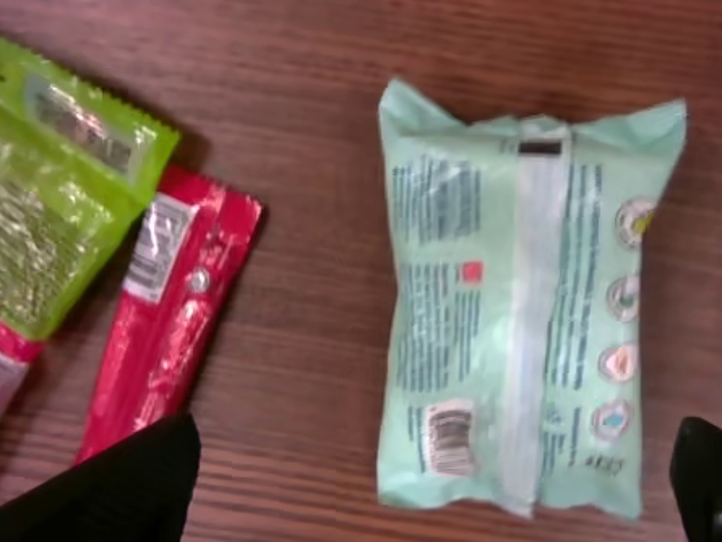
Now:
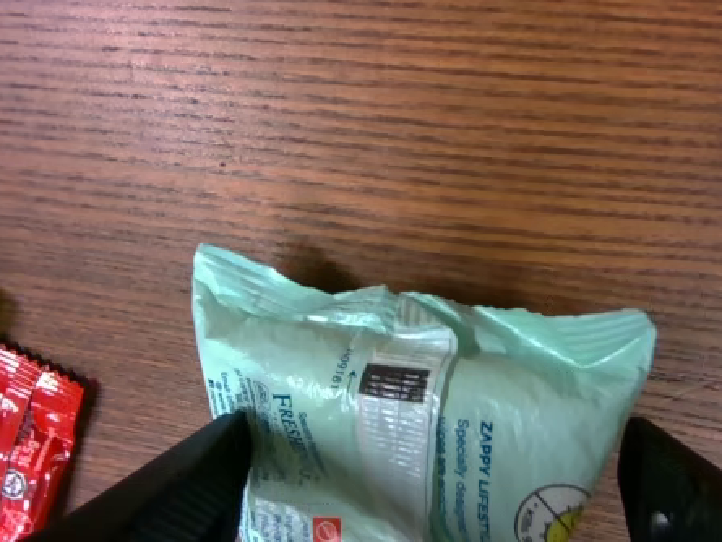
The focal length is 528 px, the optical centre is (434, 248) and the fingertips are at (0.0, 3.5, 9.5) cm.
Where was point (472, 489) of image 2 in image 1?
[589, 205]
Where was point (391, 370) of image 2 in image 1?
[536, 144]
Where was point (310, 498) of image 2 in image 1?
[461, 250]
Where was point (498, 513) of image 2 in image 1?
[605, 217]
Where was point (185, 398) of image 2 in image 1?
[336, 218]
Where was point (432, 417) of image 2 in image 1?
[567, 164]
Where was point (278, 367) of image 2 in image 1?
[456, 148]
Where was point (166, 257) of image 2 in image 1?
[336, 109]
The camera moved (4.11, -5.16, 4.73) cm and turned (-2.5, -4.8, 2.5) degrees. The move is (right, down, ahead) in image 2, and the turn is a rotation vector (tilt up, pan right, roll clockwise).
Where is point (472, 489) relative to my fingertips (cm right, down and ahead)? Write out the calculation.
Match in image 1: (589, 205)
Lens distortion: small
With the camera's turn undone = (589, 205) rotated by (2.5, 4.8, -2.5) degrees = (637, 172)
Disparity in y = 172 − 489 = -317 px
Pixels from centre = 172 − 248 = -76 px
Depth = (focal length × move down − pixels from centre × move ahead) ÷ disparity = (528 × (-5.16) − (-76) × 4.73) ÷ (-317) = (-2724.48 − (-359.48)) ÷ (-317) = -2365 ÷ (-317) = 7.5 cm
Right of the camera = (x − centre x) × depth ÷ focal length = (472 − 434) × 7.5 ÷ 528 = 0.5 cm
Down from the camera = (y − centre y) × depth ÷ focal length = (489 − 248) × 7.5 ÷ 528 = 3.4 cm
From the fingertips = (right, down, depth) − fingertips = (0.5, 3.4, 7.5) − (0.0, 3.5, 9.5) = (0.5, -0.1, -2.0) cm
Between the fingers? yes
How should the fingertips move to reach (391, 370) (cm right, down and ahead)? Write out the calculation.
Match in image 1: (536, 144)
Lens distortion: small
With the camera's turn undone = (536, 144) rotated by (2.5, 4.8, -2.5) degrees = (579, 112)
Disparity in y = 112 − 370 = -258 px
Pixels from centre = 112 − 248 = -136 px
Depth = (focal length × move down − pixels from centre × move ahead) ÷ disparity = (528 × (-5.16) − (-136) × 4.73) ÷ (-258) = (-2724.48 − (-643.28)) ÷ (-258) = -2081.2 ÷ (-258) = 8.1 cm
Right of the camera = (x − centre x) × depth ÷ focal length = (391 − 434) × 8.1 ÷ 528 = -0.7 cm
Down from the camera = (y − centre y) × depth ÷ focal length = (370 − 248) × 8.1 ÷ 528 = 1.9 cm
From the fingertips = (right, down, depth) − fingertips = (-0.7, 1.9, 8.1) − (0.0, 3.5, 9.5) = (-0.7, -1.6, -1.4) cm
Between the fingers? no
